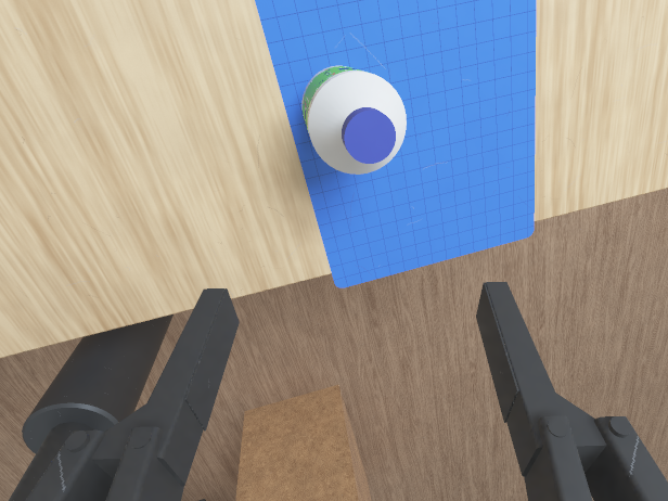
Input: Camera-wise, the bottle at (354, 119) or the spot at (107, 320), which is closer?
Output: The bottle at (354, 119) is the nearer one.
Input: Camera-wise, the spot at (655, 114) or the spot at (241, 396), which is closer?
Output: The spot at (655, 114) is the nearer one.
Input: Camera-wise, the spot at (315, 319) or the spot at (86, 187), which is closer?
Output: The spot at (86, 187) is the nearer one.
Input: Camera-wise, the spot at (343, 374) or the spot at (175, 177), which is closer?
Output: The spot at (175, 177) is the nearer one.
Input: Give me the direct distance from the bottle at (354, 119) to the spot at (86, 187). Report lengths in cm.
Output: approx 25.3 centimeters
